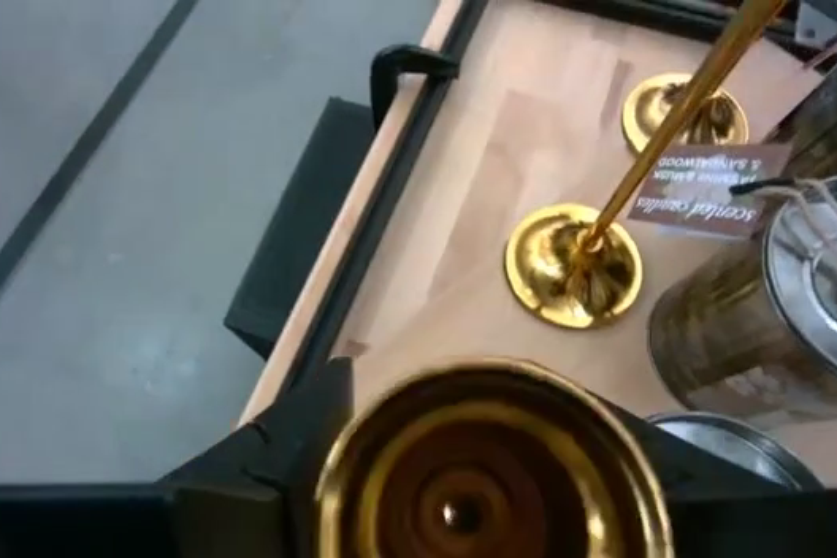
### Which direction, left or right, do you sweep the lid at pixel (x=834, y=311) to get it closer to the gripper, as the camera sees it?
Left.

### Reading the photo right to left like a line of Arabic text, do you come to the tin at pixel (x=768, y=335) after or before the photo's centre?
Before.

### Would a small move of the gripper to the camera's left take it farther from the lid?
Yes.

